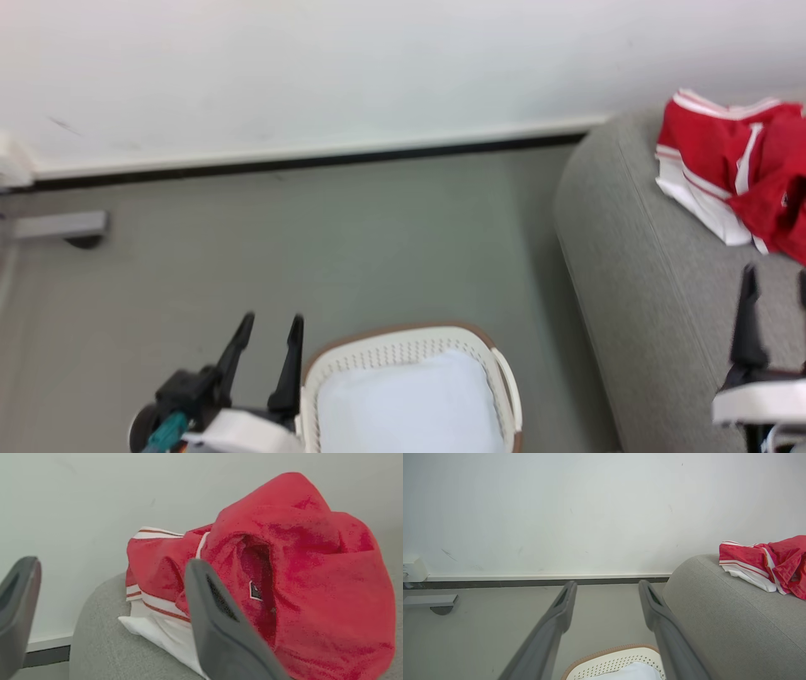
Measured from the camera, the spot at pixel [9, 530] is 62 centimeters away.
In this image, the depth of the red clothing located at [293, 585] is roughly 30 centimeters.
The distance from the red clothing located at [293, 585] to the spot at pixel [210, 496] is 49 centimeters.
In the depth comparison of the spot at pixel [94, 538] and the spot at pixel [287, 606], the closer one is the spot at pixel [287, 606].
